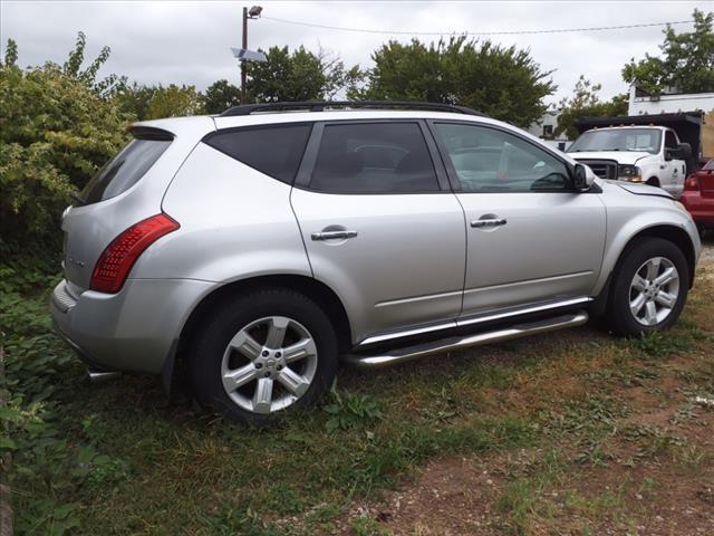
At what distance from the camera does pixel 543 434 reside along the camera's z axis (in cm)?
314

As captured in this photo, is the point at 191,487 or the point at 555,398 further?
the point at 555,398

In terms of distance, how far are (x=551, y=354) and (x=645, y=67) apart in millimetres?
59789

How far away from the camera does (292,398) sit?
10.4 ft

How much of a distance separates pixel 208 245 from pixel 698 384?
299cm

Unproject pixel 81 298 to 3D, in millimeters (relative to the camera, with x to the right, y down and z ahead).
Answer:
(-1288, 144, 2922)

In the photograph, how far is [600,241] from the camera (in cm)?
409

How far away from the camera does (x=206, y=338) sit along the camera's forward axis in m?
2.90

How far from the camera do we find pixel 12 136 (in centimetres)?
591

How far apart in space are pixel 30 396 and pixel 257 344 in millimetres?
1492

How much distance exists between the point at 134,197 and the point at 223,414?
1116 millimetres

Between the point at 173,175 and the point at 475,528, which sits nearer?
the point at 475,528

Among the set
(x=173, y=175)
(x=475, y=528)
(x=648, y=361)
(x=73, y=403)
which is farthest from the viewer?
(x=648, y=361)

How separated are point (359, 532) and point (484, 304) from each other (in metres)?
1.72

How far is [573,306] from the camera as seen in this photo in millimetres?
4109

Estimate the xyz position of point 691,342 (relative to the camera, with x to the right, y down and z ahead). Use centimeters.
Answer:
(235, 52, 439)

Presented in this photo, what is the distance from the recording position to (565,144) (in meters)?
16.1

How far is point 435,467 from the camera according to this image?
288 cm

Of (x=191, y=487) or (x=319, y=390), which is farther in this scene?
(x=319, y=390)

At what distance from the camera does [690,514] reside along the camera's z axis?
8.29 feet

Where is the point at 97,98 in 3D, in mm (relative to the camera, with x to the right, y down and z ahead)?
(-2998, -1953, 7211)

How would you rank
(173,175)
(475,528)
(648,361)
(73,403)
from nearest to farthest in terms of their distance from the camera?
(475,528)
(173,175)
(73,403)
(648,361)

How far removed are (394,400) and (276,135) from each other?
1582 millimetres
